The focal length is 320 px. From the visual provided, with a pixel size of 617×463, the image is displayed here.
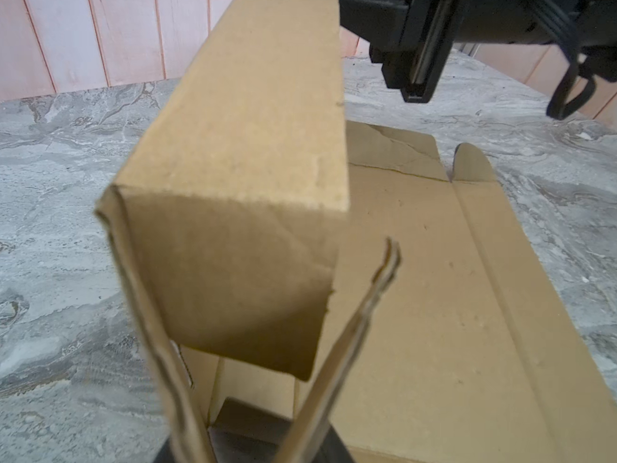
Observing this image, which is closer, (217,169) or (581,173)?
(217,169)

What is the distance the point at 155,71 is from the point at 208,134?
44.1 centimetres

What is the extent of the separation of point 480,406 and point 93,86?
51.0 centimetres

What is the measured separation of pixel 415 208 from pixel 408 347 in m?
0.143

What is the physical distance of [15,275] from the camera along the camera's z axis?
0.197 meters

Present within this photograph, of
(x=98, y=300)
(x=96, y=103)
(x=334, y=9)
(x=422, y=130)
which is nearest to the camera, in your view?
(x=334, y=9)

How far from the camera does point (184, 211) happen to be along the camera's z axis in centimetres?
5.7

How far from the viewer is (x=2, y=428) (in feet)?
0.466

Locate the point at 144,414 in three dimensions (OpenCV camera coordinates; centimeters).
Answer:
(-9.6, 10.0, 16.7)

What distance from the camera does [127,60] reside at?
0.389 meters

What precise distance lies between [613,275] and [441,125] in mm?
242

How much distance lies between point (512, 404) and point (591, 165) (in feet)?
1.268

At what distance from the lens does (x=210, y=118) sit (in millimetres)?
74

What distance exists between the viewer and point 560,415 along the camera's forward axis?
0.232 m

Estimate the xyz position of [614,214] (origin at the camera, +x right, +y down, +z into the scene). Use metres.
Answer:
(0.325, -0.015, 0.416)

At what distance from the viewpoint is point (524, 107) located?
57.5 centimetres

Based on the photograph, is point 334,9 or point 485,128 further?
point 485,128

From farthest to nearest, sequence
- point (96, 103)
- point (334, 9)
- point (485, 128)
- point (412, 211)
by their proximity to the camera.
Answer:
point (485, 128), point (96, 103), point (412, 211), point (334, 9)

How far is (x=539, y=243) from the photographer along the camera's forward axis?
1.161 ft

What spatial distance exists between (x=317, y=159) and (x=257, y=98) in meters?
0.028

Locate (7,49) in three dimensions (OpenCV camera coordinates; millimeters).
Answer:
(-338, -194, 308)

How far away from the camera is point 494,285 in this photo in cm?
29.4

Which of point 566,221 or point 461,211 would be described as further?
point 566,221
